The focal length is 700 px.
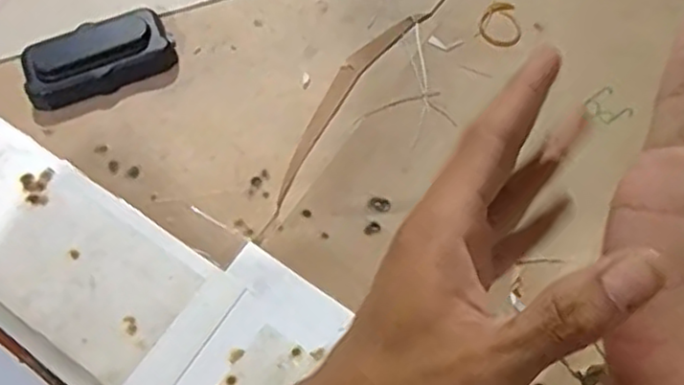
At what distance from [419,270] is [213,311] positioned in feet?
0.759

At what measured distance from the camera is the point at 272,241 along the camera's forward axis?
470 millimetres

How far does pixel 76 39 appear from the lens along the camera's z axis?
1.663 feet

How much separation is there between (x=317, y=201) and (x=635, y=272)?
28.4cm

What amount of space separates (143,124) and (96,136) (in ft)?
0.112

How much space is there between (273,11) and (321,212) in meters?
0.172

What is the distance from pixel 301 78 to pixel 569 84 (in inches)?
7.70

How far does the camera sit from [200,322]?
0.446 metres

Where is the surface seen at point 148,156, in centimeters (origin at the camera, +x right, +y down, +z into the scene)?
(-13.7, -2.5, 48.8)

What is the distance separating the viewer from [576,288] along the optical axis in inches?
8.74

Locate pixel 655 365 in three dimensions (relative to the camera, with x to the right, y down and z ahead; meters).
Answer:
(0.112, 0.063, 0.256)

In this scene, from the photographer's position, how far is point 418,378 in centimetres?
23.8

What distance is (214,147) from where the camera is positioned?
0.494 metres

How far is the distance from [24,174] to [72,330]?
11.8 cm

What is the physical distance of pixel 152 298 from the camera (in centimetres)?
45.0

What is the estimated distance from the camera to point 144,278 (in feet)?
1.495

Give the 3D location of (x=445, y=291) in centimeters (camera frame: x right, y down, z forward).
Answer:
(3.6, 3.5, 24.7)

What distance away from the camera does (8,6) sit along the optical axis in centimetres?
53.2
